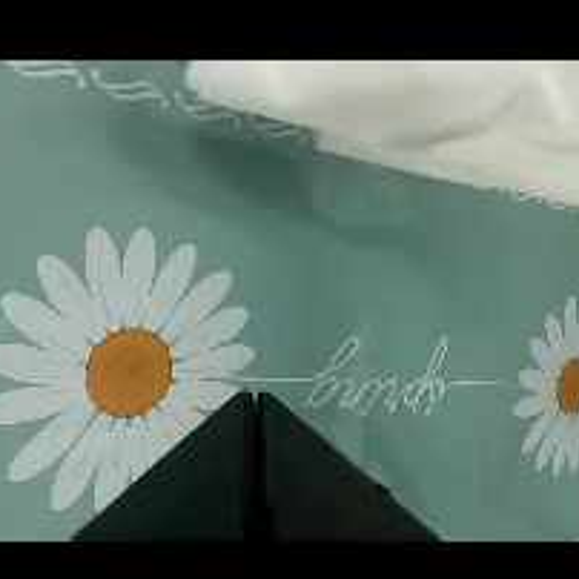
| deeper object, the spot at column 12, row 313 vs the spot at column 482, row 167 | the spot at column 482, row 167 |
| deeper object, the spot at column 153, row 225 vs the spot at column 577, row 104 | the spot at column 577, row 104 |
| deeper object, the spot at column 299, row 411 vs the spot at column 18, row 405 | the spot at column 299, row 411 |
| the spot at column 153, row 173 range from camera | 27.9 centimeters |
